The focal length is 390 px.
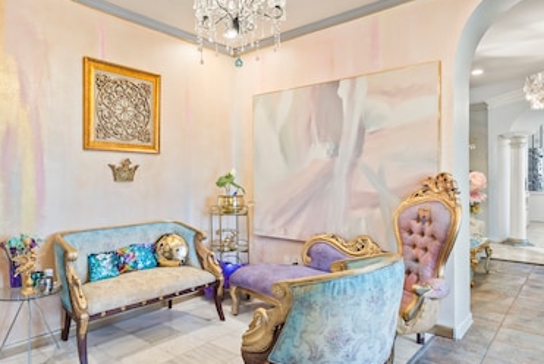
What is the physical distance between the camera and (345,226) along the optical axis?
12.9 feet

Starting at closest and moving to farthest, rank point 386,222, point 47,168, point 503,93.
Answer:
point 47,168 < point 386,222 < point 503,93

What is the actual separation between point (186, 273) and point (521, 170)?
773cm

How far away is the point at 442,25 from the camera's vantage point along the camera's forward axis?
11.1ft

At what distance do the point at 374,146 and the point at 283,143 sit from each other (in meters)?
1.04

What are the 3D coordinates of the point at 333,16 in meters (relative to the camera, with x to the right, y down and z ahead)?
(0.57, -1.62, 3.92)

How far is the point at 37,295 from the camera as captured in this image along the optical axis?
99.5 inches

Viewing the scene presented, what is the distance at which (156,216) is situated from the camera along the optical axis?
3838 mm

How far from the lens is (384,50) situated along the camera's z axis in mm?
3673

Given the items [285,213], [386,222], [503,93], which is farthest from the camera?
[503,93]

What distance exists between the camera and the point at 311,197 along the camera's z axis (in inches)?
164

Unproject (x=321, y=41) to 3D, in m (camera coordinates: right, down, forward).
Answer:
(0.48, -1.43, 4.08)

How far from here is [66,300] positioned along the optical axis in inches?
109

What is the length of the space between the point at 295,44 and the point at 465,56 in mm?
1646

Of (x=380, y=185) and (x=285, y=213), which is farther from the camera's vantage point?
(x=285, y=213)

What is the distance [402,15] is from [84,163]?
3.09 metres

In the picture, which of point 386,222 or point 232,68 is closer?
point 386,222

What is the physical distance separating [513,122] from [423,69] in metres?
5.19

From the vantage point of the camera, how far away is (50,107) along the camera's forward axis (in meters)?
2.99

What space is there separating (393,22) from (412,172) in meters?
1.35

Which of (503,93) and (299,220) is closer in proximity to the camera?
(299,220)

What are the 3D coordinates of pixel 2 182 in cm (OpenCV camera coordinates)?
(-204, 1, 268)

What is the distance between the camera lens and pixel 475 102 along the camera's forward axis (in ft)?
25.1
